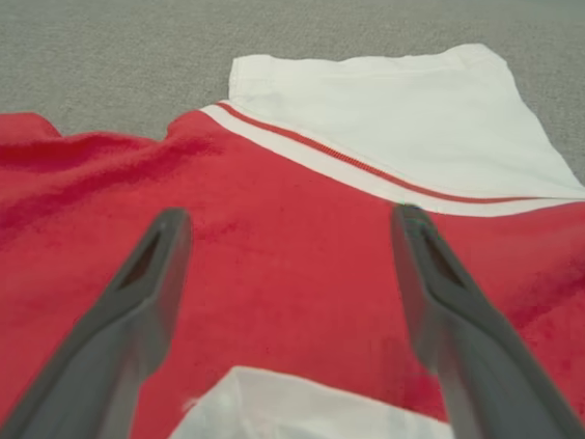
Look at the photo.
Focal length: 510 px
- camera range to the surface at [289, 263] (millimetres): 174
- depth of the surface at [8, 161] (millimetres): 206
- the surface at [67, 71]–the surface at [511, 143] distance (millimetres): 230
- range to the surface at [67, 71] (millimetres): 274
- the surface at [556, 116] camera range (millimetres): 235
